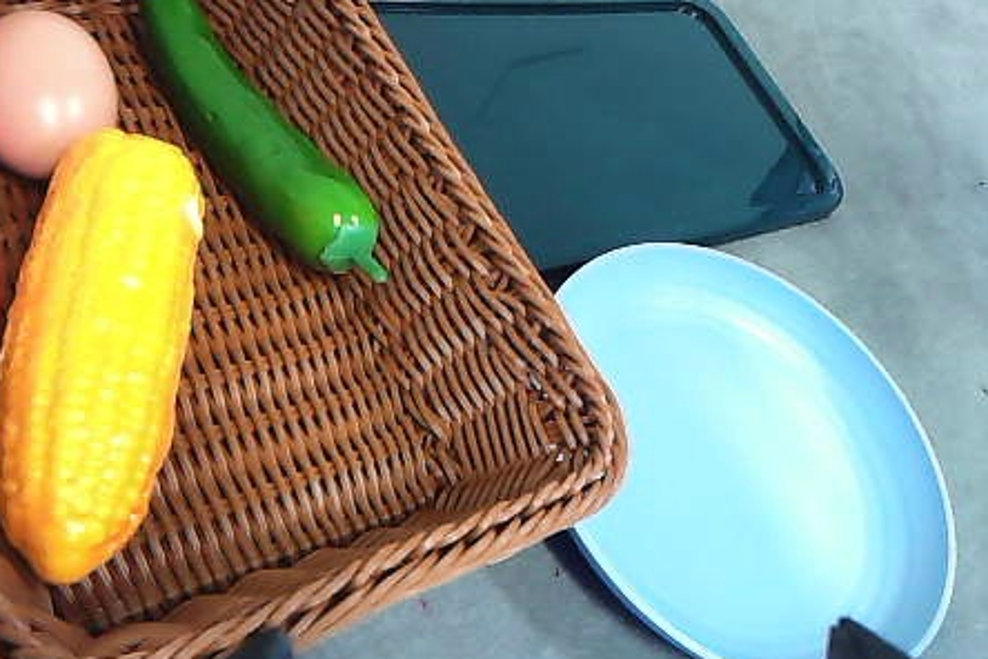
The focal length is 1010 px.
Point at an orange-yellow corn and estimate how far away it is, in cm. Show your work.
Pixel: (92, 352)
Opposite edges: (56, 585), (127, 134)
Span in the image = √((127 − 56)² + (585 − 134)²) = 457 px
Actual span ≈ 13.1 cm
Distance from the camera = focal length × actual span / span in the image = 1010 × 13.1 / 457 = 29.0 cm
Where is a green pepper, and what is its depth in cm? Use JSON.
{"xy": [248, 130], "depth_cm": 35.1}
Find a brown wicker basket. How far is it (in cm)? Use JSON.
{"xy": [368, 397], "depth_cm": 35.1}
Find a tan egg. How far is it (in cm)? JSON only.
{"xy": [43, 90], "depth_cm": 30.8}
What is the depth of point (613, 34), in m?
0.547
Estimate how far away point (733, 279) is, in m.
0.464
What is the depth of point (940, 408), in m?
0.514
